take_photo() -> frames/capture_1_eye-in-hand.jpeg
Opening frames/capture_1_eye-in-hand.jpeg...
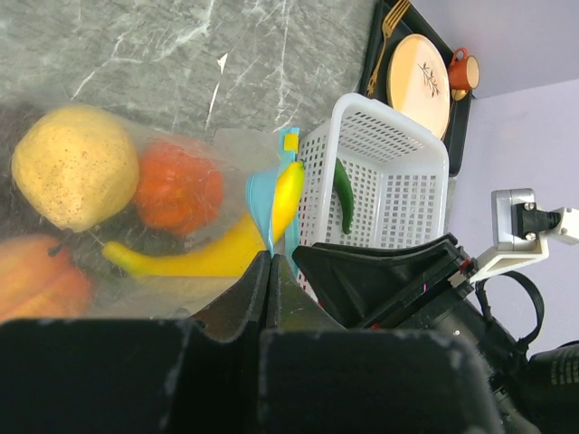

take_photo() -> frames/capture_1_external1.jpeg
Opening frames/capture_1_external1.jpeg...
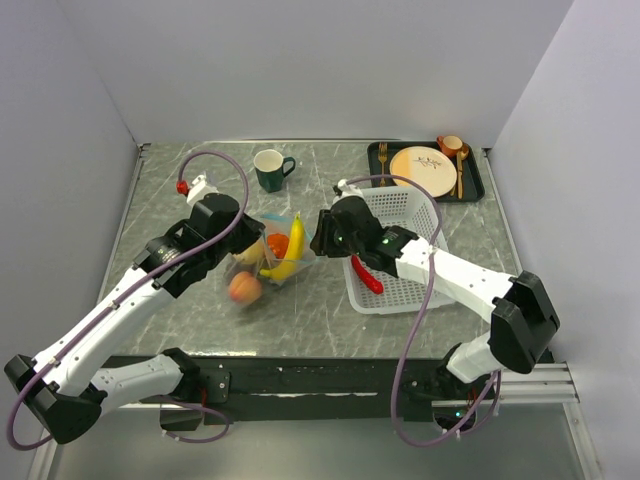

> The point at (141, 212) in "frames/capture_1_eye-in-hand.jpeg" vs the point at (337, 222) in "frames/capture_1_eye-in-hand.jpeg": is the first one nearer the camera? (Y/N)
Y.
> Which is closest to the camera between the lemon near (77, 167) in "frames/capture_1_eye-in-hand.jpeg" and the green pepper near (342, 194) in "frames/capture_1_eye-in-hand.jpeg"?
The lemon.
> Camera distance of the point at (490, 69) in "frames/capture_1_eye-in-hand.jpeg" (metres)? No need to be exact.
0.75 m.
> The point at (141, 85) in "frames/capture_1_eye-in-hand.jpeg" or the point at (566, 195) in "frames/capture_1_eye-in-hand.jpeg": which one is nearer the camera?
The point at (141, 85) in "frames/capture_1_eye-in-hand.jpeg".
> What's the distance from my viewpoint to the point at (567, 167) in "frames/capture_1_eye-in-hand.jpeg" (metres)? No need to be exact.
0.68 m.
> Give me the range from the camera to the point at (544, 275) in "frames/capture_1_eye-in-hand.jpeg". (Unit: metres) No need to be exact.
0.67 m.
